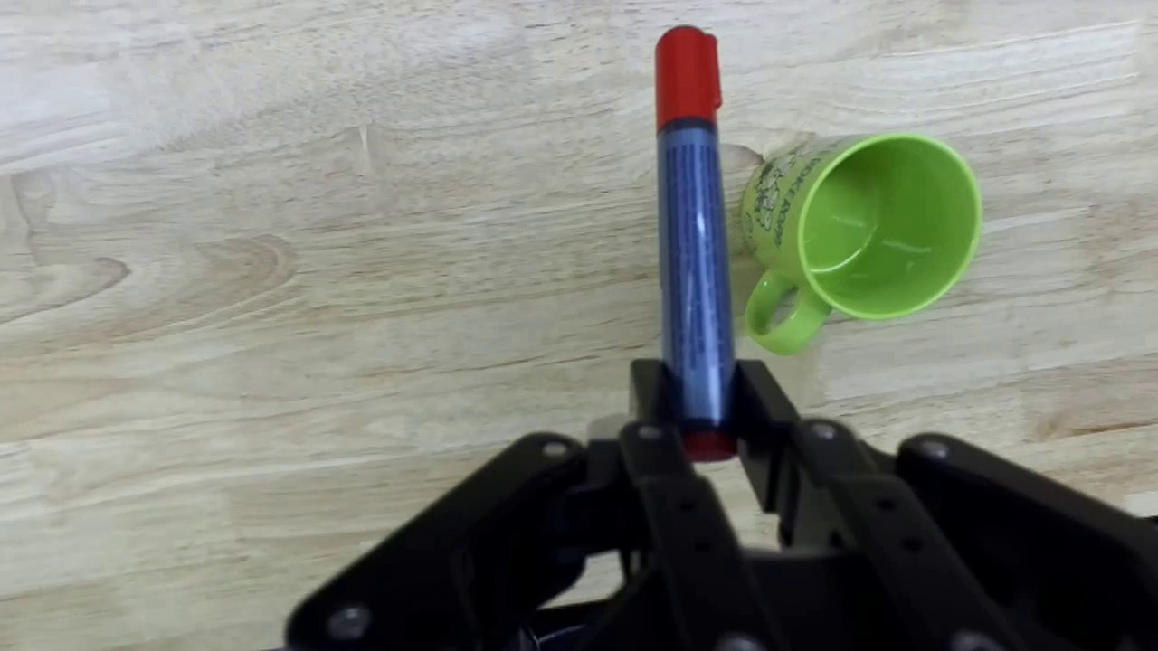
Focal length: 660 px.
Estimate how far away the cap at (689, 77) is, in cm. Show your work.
Real size ≈ 1.8 cm
Edge pixels: (655, 79), (719, 77)
Size in the image = √((719 − 655)² + (79 − 77)²) = 64 px
Distance = focal length × real size / size in the image = 660 × 1.8 / 64 = 18.6 cm
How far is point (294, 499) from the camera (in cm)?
42.8
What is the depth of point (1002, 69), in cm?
37.9
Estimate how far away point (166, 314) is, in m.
0.393
